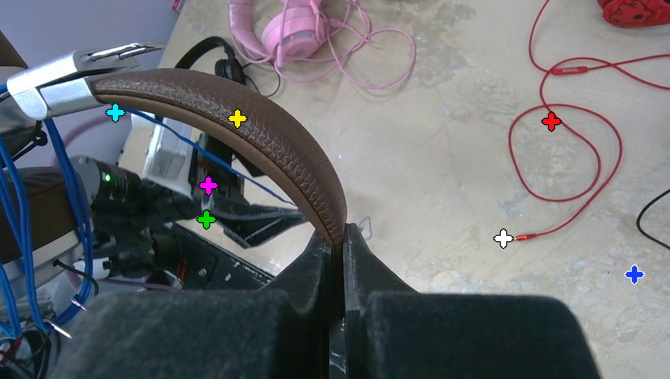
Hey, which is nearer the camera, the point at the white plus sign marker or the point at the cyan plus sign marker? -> The point at the white plus sign marker, it seems.
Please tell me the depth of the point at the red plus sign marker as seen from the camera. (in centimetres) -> It's 48.1 cm away.
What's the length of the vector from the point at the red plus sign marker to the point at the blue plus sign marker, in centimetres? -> Close to 22.2 cm.
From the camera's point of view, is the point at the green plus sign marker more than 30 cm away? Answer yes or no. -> yes
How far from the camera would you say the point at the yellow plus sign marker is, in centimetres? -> I'd say 10.3 cm.
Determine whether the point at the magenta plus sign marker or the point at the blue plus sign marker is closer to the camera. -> The point at the magenta plus sign marker is the nearer one.
